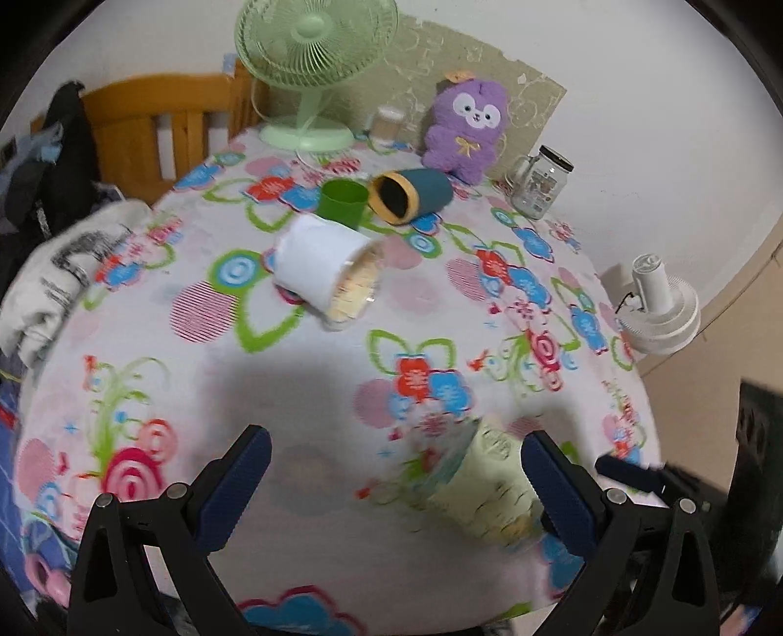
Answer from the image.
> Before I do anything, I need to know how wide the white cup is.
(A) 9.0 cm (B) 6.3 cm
(B) 6.3 cm
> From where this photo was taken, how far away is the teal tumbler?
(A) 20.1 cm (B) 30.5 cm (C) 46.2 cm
(B) 30.5 cm
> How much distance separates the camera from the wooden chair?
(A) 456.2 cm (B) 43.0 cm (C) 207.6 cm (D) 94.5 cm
(B) 43.0 cm
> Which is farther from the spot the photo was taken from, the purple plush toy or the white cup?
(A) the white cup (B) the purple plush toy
(B) the purple plush toy
